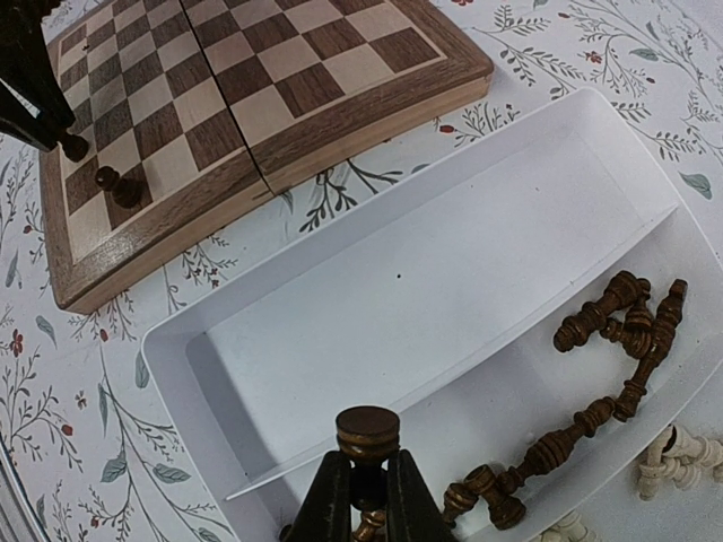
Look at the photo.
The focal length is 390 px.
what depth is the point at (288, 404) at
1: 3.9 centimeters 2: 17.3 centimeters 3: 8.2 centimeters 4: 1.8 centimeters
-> 2
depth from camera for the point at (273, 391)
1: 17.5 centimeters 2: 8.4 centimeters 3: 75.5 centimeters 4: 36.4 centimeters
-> 1
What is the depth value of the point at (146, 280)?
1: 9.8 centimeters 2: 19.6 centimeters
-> 2
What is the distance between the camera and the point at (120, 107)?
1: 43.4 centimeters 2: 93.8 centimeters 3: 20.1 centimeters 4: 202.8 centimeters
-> 3
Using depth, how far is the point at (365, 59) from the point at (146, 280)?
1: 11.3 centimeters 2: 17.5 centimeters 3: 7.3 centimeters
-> 2
